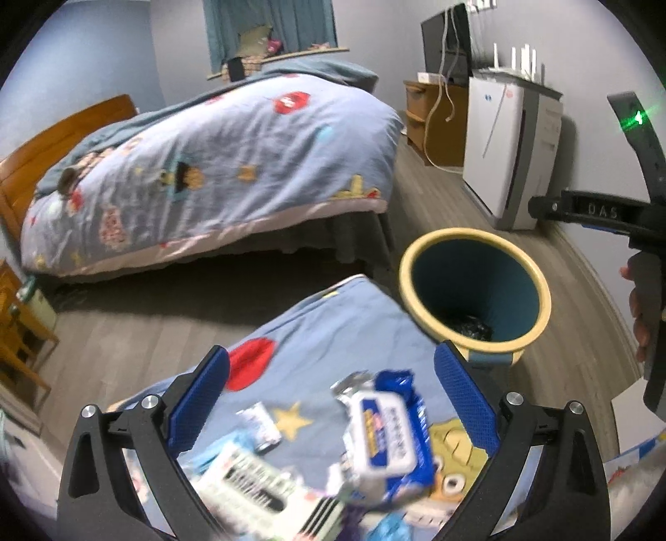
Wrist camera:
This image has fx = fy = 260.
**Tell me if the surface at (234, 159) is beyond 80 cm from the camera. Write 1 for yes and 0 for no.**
0

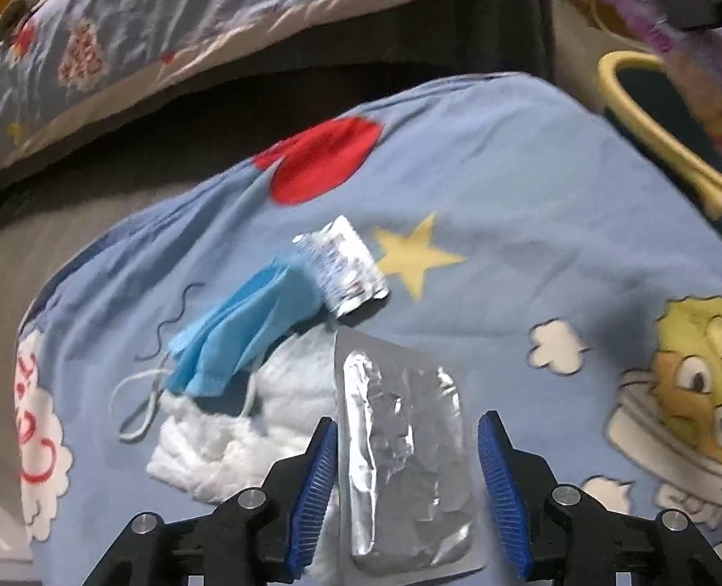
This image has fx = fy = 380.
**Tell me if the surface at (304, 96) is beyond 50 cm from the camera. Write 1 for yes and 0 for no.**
1

